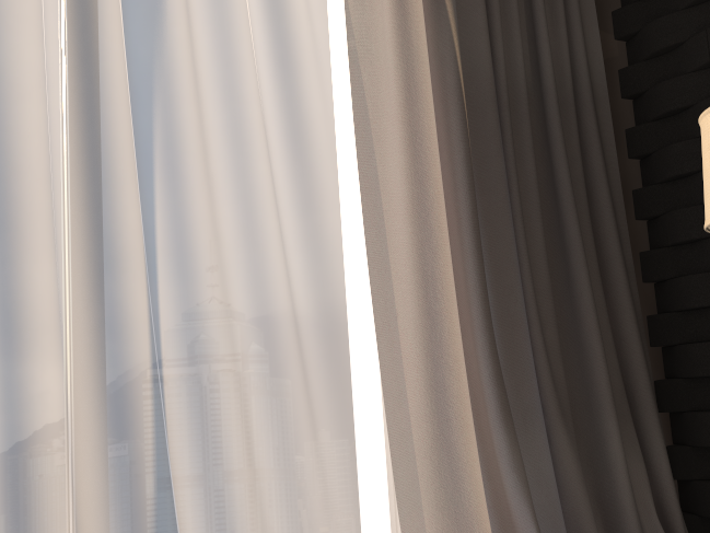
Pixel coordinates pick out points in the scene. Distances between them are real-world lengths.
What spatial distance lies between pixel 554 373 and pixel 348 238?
712 millimetres

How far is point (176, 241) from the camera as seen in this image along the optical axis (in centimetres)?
226

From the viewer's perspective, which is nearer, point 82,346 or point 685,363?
point 82,346

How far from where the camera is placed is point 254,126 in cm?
236

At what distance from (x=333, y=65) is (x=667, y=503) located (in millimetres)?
1566

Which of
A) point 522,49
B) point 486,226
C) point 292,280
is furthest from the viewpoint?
point 522,49

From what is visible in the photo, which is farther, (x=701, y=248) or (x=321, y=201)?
(x=701, y=248)

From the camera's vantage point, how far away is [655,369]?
2990mm

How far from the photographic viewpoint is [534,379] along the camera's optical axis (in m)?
2.63

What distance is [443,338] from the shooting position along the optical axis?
252 cm

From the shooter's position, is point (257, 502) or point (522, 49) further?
point (522, 49)

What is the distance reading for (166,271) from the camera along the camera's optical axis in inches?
89.0

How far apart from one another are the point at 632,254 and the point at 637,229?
9cm

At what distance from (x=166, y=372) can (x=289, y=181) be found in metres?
0.56

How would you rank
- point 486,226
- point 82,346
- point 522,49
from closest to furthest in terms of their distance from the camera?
point 82,346
point 486,226
point 522,49

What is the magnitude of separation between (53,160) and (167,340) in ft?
1.49

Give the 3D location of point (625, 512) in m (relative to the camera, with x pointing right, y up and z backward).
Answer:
(0.74, -0.68, -2.61)

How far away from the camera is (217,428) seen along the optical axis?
2226mm

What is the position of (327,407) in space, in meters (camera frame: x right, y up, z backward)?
(-0.06, -0.35, -2.44)

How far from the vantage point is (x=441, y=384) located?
2.51m

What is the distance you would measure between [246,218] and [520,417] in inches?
35.7

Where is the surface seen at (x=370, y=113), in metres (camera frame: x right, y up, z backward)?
(0.04, 0.40, -2.56)

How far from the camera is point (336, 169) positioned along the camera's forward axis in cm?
250
